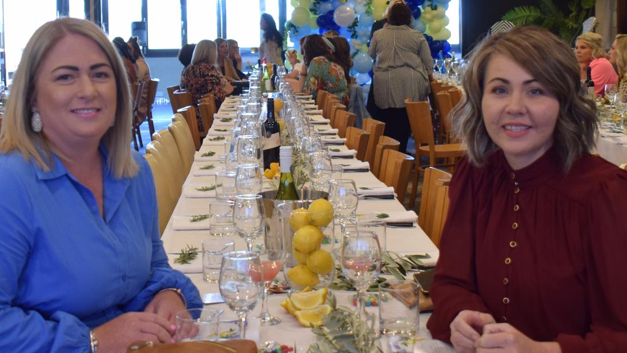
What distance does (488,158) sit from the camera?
1.98 metres

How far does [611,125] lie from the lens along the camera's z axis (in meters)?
5.82

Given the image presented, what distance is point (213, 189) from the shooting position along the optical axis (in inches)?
141

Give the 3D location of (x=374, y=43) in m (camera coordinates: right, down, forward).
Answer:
(0.68, -1.47, 8.32)

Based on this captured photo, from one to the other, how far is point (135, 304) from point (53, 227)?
1.24 feet

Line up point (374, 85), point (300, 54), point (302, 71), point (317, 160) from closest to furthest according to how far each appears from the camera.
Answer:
point (317, 160), point (374, 85), point (302, 71), point (300, 54)

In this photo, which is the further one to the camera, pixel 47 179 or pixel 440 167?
pixel 440 167

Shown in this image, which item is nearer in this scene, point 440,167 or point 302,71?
point 440,167

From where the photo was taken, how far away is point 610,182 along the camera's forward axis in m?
1.70

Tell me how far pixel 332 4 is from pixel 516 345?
36.9ft

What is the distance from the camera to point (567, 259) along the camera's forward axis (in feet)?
5.71

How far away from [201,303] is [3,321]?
0.56 m

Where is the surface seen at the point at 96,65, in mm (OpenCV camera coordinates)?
(-558, -284, 1922)

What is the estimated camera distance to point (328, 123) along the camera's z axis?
6.93 meters

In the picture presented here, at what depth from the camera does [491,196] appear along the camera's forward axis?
193 centimetres

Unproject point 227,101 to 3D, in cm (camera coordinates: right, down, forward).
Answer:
(-111, -97, 972)

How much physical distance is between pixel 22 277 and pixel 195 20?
1550 cm

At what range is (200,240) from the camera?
2712 mm

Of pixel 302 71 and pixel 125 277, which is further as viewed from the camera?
pixel 302 71

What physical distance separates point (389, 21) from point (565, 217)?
6.78 metres

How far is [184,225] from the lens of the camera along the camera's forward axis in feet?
9.48

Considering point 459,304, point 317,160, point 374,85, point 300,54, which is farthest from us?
point 300,54

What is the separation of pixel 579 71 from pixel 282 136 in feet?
9.42
